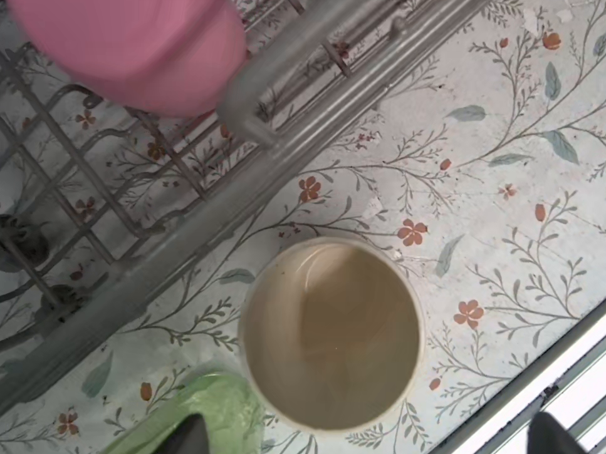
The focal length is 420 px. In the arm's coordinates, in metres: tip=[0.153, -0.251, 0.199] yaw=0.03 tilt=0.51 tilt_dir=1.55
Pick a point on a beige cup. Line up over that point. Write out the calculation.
Beige cup: at (326, 312)
Going straight down, the gripper lands at: (357, 290)
Error right in the picture: about -0.021 m
Error up in the picture: about -0.013 m
Picture right, in the arm's axes = (cos(yaw), sin(yaw)) = (cos(0.03), sin(0.03)) = (1.000, 0.030)
Picture up, in the arm's axes = (-sin(yaw), cos(yaw)) = (-0.030, 1.000)
Move = error right * picture right + error up * picture up = -0.021 * (1.000, 0.030) + (-0.013) * (-0.030, 1.000) = (-0.021, -0.014) m
Target = tip + move = (0.153, -0.251) + (-0.021, -0.014) = (0.132, -0.265) m
Distance to move = sqrt((-0.021)^2 + (-0.014)^2) = 0.025 m
Lined up before the move (within 0.02 m)? 0.025 >= 0.02, so no
